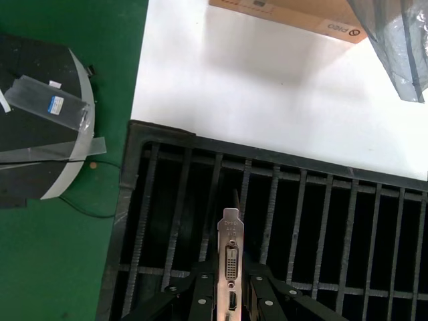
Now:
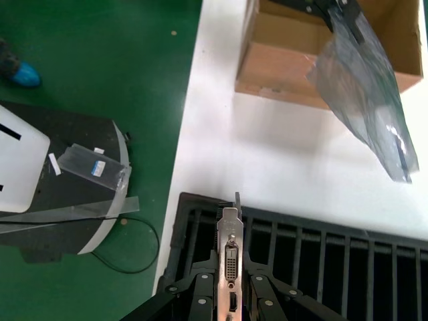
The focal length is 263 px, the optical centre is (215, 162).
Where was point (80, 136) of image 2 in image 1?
[30, 67]
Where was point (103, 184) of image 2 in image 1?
[63, 124]
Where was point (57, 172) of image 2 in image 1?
[7, 109]
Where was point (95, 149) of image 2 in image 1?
[51, 82]
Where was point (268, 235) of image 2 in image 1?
[240, 174]
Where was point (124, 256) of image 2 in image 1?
[95, 200]
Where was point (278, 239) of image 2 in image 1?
[251, 178]
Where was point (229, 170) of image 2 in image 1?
[200, 102]
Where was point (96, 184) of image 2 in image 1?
[55, 123]
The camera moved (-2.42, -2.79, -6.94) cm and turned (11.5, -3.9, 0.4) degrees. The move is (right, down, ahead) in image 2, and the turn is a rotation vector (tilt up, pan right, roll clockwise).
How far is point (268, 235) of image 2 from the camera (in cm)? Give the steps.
Match in image 1: (240, 174)
Lens distortion: small
With the camera's turn undone = (240, 174) rotated by (-11.5, 3.9, -0.4) degrees = (260, 228)
Disparity in x = 260 - 268 = -8 px, too small to triangulate
Depth by eye ≈ 38.8 cm
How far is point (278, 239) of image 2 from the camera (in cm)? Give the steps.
Match in image 1: (251, 178)
Lens distortion: small
With the camera's turn undone = (251, 178) rotated by (-11.5, 3.9, -0.4) degrees = (271, 233)
Disparity in x = 271 - 278 = -7 px, too small to triangulate
Depth by eye ≈ 39.3 cm
